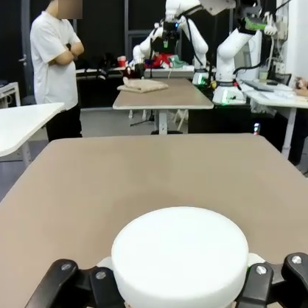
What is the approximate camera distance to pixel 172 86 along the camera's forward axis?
206.8cm

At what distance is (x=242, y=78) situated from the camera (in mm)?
2416

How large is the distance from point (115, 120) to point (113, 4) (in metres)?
1.974

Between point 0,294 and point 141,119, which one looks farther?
point 141,119

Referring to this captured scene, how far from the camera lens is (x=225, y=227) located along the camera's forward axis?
101 mm

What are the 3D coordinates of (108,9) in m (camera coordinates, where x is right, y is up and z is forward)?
(-0.818, 2.414, 3.982)

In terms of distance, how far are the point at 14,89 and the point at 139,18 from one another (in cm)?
229.0

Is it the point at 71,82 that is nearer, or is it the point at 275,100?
the point at 275,100

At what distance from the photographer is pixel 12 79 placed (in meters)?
4.663

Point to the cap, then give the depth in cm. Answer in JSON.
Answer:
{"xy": [180, 263], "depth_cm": 8.5}

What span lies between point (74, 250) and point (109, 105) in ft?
14.794

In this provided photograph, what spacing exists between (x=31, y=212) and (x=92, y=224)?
118 millimetres

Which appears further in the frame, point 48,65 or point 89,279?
point 48,65

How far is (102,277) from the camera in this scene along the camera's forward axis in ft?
0.311

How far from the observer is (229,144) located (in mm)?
645

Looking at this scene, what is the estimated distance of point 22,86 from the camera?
4.733 metres

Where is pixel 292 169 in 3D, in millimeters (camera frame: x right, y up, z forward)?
(293, -31, 514)

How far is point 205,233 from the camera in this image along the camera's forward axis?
0.324 ft
